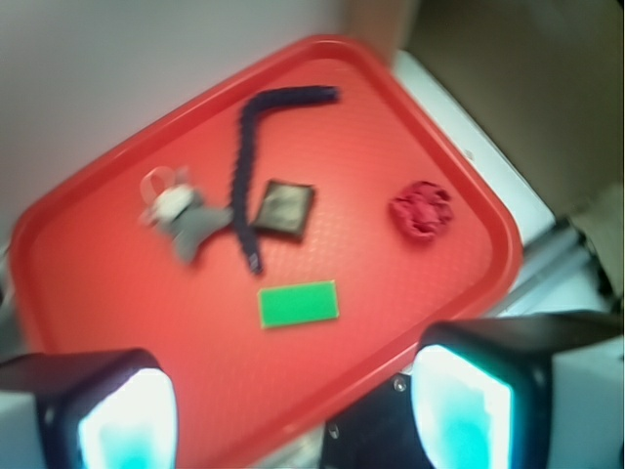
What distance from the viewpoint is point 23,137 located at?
244mm

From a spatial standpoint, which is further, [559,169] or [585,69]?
[559,169]

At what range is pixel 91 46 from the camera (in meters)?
0.224

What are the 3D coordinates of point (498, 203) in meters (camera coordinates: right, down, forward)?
(0.169, -0.030, 0.262)

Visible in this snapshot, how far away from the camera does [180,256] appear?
0.263 meters

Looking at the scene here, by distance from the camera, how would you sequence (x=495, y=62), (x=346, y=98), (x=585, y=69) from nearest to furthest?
(x=585, y=69) < (x=495, y=62) < (x=346, y=98)

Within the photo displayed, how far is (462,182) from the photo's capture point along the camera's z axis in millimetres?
276

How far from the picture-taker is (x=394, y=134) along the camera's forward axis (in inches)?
11.73

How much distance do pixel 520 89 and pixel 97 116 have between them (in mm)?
353

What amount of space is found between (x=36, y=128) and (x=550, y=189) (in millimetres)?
439

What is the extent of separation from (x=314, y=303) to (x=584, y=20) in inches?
10.48

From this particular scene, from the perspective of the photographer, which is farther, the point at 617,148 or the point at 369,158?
the point at 369,158

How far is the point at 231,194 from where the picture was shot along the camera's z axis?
28.6 cm

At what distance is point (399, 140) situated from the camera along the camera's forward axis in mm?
296

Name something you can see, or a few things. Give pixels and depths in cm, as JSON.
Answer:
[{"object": "small crumpled dark-red paper ball", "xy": [423, 210], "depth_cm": 24.9}]

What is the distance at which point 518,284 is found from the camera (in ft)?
0.842

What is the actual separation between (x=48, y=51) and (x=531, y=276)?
411mm

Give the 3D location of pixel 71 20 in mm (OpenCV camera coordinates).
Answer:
(-156, -152, 202)
